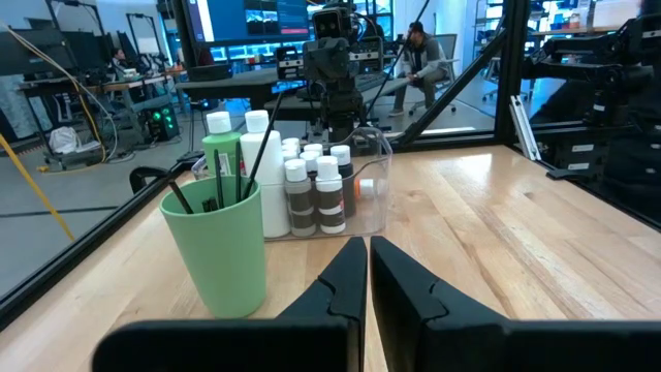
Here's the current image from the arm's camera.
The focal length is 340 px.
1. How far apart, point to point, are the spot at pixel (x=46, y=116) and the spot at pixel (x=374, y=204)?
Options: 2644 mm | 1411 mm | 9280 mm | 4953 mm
4953 mm
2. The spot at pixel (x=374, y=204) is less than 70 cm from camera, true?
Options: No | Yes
Yes
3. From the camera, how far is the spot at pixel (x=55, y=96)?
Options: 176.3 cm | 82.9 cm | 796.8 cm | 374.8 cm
374.8 cm
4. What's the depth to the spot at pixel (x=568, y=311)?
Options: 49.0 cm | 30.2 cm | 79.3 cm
30.2 cm
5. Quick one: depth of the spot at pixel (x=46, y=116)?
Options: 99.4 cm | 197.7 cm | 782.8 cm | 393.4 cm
393.4 cm
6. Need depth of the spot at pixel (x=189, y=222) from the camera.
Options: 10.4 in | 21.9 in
10.4 in
